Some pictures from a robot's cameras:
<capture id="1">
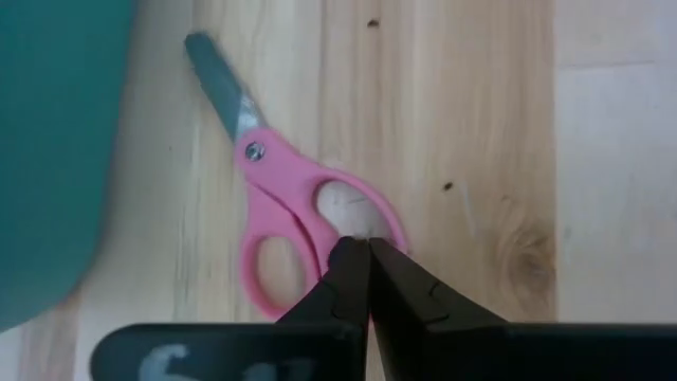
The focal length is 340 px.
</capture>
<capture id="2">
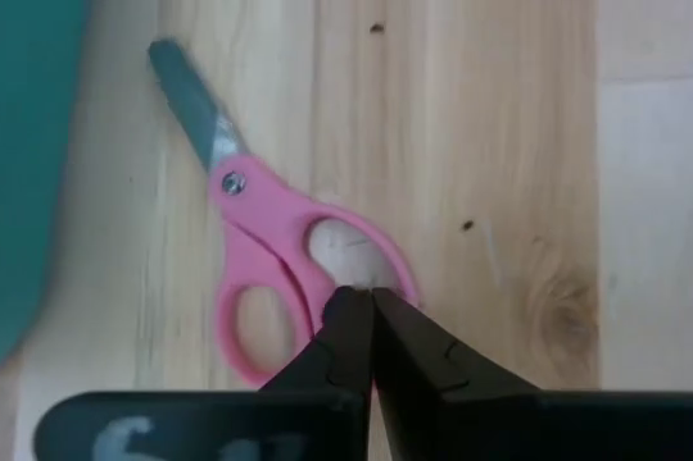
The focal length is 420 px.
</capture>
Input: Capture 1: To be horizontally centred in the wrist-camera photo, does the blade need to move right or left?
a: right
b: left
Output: a
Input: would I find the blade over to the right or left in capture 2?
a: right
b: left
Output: b
